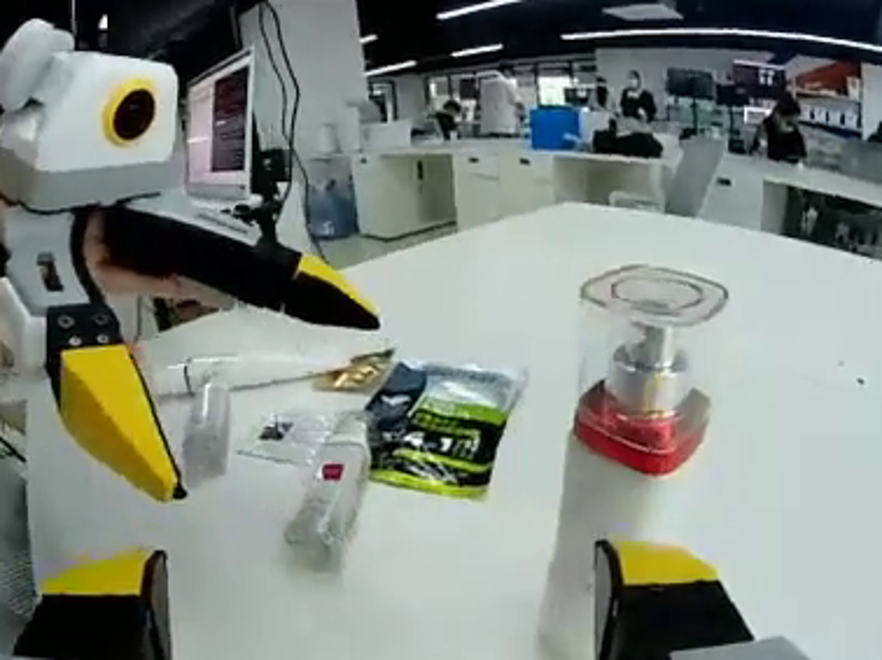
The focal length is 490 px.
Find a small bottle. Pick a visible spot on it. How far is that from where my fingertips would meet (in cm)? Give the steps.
Where the fingertips would meet: at (422, 537), depth ≈ 12.8 cm
Small bottle: at (323, 528), depth ≈ 24.4 cm
Ahead = object depth - fingertip depth = 24.4 - 12.8 = 11.6 cm
Right of the fingertips ≈ -4.1 cm
Down from the fingertips ≈ 4.5 cm
Distance = sqrt(ahead^2 + right^2 + down^2) = sqrt(11.6^2 + (-4.1)^2 + 4.5^2) = 13.1 cm
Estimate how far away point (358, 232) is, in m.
4.129
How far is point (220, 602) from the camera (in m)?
0.231
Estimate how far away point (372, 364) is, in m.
0.460
